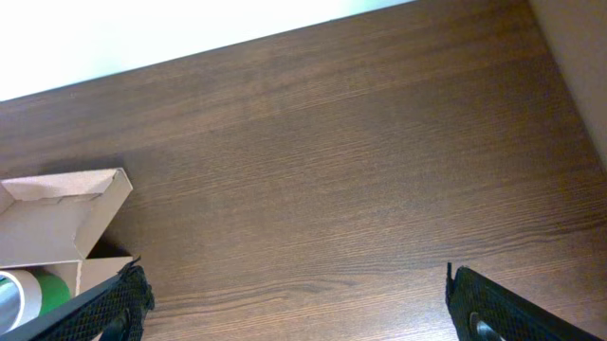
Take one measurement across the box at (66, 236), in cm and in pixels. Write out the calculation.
Real span: about 16.7 cm
Edges: (66, 173), (66, 283)
Apparent span = 283 - 173 = 110 px
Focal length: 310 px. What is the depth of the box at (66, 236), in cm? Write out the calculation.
Depth = focal length * real span / apparent span = 310 * 16.7 / 110 = 47.1 cm
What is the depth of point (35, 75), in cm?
51.0
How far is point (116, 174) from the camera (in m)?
0.456
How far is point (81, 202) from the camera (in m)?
0.465
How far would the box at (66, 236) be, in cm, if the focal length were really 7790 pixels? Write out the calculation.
Depth = focal length * real span / apparent span = 7790 * 16.7 / 110 = 1182.7 cm
